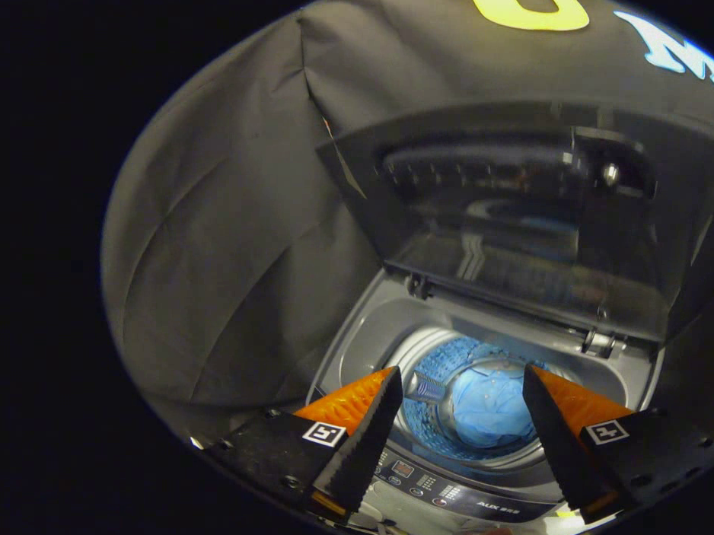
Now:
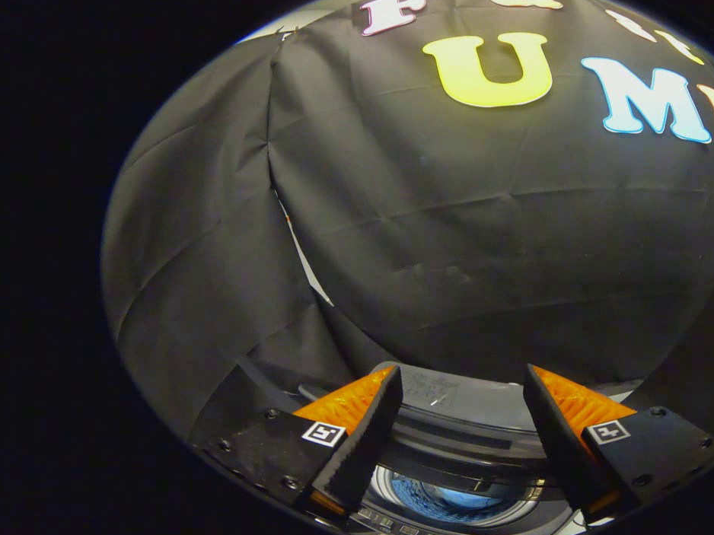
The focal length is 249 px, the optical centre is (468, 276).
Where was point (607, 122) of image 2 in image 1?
[648, 56]
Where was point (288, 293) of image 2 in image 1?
[323, 188]
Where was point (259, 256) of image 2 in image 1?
[294, 159]
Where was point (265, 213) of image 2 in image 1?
[301, 120]
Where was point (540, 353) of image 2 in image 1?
hidden
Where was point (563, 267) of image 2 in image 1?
hidden
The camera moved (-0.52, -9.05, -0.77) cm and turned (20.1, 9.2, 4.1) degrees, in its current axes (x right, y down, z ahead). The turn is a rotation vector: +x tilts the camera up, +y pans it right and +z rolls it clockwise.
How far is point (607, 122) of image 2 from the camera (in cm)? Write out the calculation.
Match in image 1: (648, 56)
Lens distortion: too large to triangulate
Depth by eye ≈ 44.9 cm
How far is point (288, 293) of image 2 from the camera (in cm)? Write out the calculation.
Match in image 1: (323, 188)
Lens distortion: too large to triangulate
Depth by eye ≈ 54.1 cm
